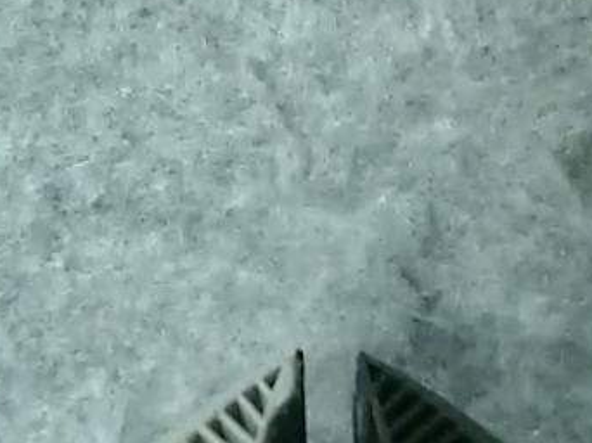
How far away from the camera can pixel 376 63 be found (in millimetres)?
151

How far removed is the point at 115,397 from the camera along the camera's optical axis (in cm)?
14.4

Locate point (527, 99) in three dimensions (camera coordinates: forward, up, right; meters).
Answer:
(0.146, 0.023, 0.043)

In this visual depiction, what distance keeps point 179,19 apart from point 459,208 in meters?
0.065

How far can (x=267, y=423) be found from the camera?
104mm

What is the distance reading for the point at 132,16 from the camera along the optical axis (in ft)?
0.518

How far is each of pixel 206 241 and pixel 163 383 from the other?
27 mm

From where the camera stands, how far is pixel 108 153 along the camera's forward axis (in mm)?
153

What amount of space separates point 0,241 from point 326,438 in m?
0.070

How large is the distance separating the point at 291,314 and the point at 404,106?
0.145 feet

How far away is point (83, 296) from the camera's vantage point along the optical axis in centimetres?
14.8

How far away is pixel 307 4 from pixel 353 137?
28mm

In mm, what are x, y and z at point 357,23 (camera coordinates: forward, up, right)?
(153, 38, 12)

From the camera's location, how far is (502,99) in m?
0.146

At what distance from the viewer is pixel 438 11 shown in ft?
0.496

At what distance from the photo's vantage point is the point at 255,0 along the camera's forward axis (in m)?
0.156

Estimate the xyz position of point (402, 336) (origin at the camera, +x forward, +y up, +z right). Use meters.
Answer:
(0.139, -0.021, 0.019)
